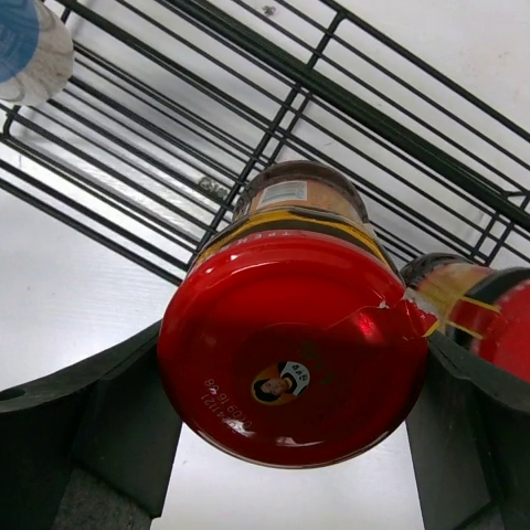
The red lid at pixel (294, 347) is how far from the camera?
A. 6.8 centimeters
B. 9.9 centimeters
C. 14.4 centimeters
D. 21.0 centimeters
B.
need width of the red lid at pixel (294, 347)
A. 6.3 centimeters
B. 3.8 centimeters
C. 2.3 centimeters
A.
